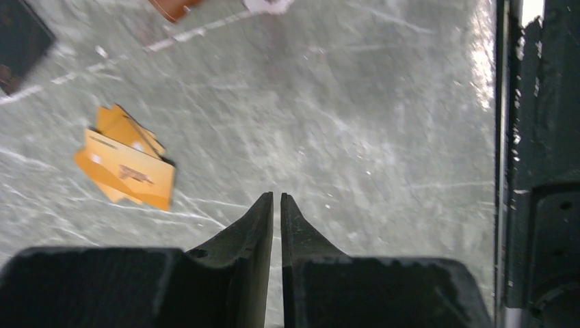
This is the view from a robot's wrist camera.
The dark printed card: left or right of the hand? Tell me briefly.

Hmm, left.

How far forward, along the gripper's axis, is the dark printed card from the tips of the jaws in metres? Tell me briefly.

0.135 m or so.

